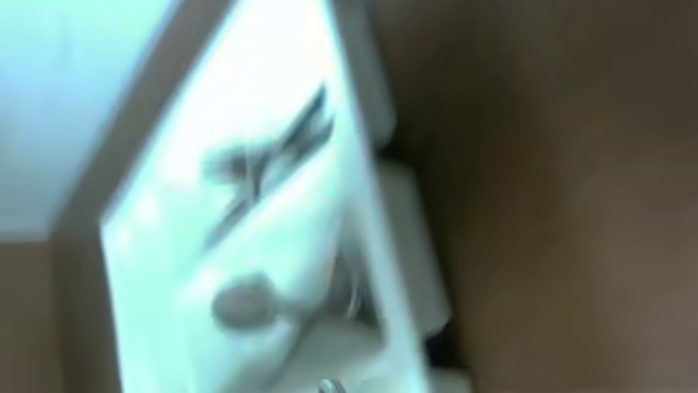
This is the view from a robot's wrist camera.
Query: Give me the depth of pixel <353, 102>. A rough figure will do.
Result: approximately 28cm
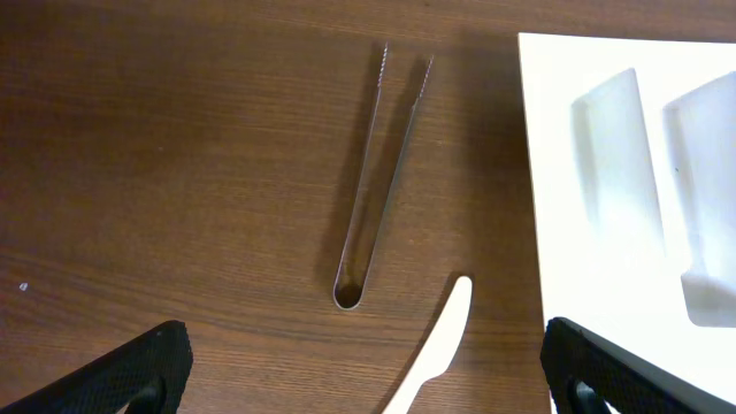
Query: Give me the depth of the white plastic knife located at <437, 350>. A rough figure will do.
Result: approximately 28cm
